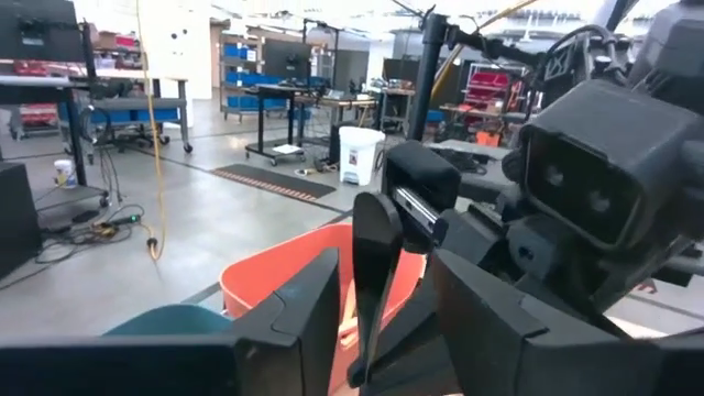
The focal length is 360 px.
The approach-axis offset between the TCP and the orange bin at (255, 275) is 33.6 centimeters.
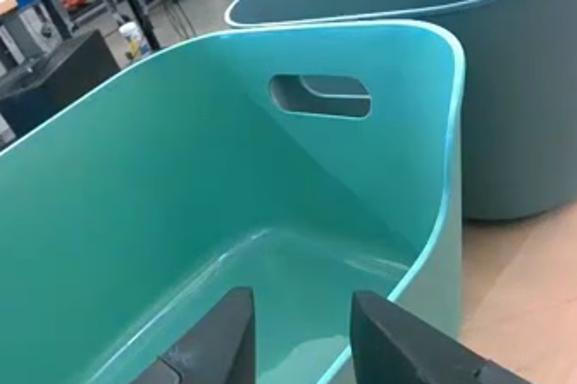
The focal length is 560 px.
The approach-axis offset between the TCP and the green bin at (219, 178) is 20.0 centimeters.
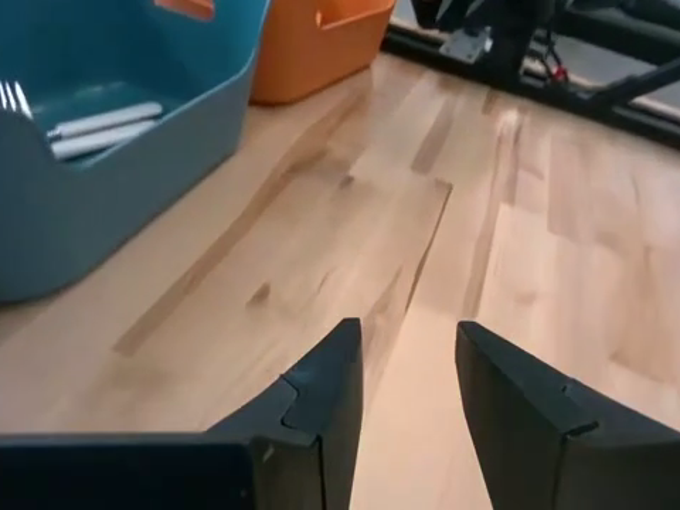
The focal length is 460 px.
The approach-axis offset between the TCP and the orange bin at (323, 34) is 37.6 centimeters.
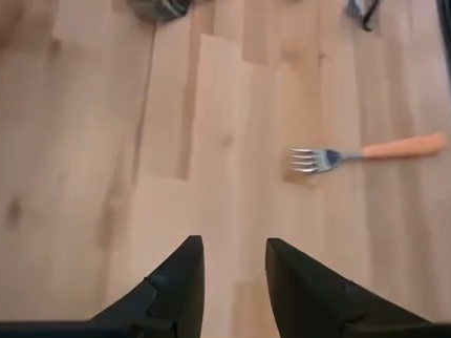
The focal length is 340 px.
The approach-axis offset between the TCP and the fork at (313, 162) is 22.0 centimeters.
